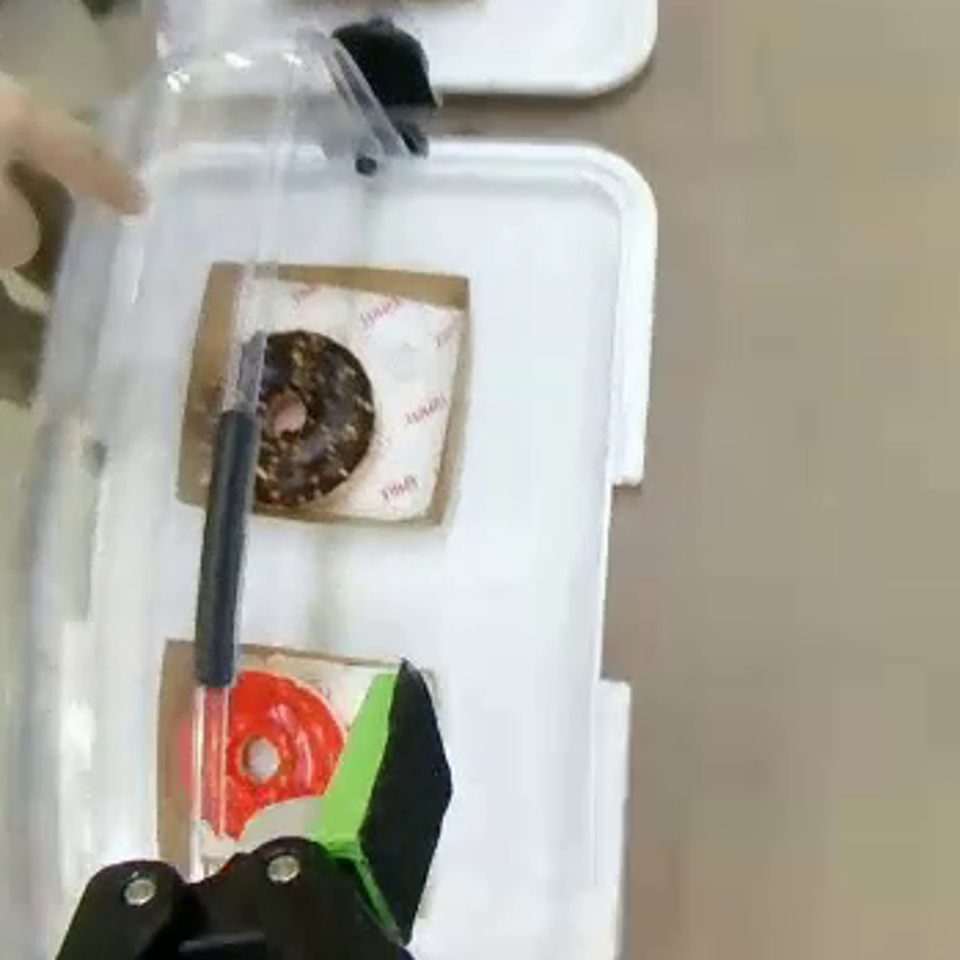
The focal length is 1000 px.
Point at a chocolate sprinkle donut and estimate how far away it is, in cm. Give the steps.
Position in the image: (317, 391)
Opposite edges: (311, 500), (320, 336)
Span in pixels = √((320 − 311)² + (500 − 336)²) = 164 px
Actual span ≈ 8.6 cm
Depth = focal length × actual span / span in pixels = 1000 × 8.6 / 164 = 52.4 cm
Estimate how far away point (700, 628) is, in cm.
49.6
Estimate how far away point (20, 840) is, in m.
0.335
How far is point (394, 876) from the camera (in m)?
0.109
